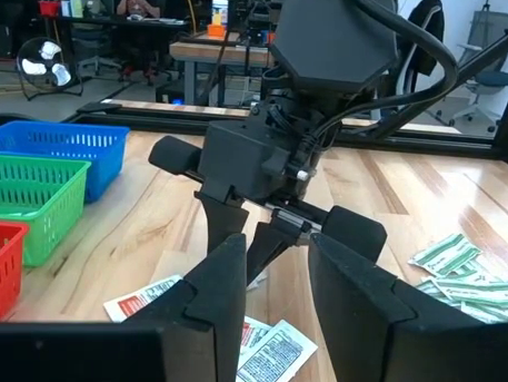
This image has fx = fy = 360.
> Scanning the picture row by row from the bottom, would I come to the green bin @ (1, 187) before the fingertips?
no
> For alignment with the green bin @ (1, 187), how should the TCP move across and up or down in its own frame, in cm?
27cm left and 7cm down
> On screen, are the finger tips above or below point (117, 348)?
above
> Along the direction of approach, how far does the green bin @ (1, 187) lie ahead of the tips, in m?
0.25m
